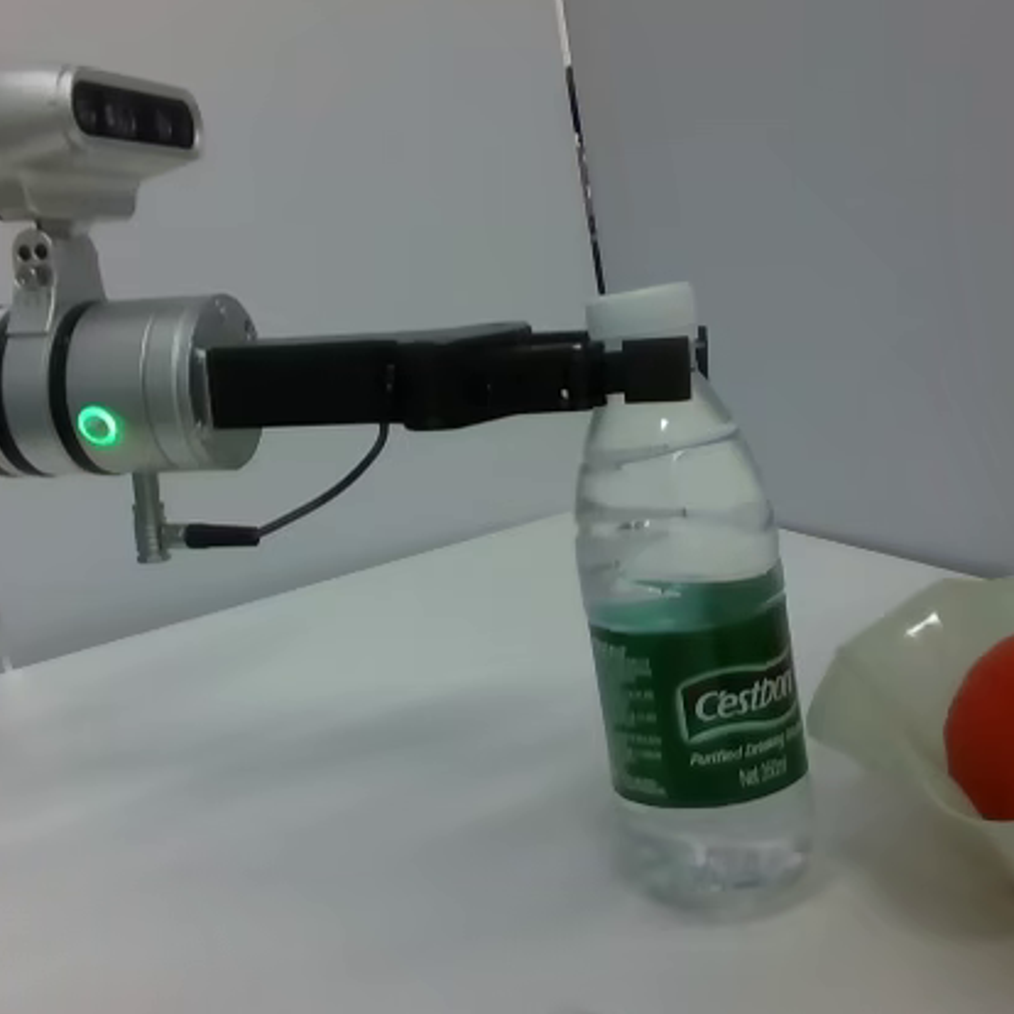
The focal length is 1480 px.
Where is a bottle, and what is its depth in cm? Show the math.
Location: (679, 542)
Opposite edges: (658, 405), (726, 907)
Span in the image = sqrt((726 - 658)^2 + (907 - 405)^2) = 507 px
True span: about 14.5 cm
Distance = focal length * true span / span in the image = 1480 * 14.5 / 507 = 42.3 cm
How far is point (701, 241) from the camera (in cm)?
84.0
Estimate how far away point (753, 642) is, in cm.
41.3
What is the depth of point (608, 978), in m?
0.420
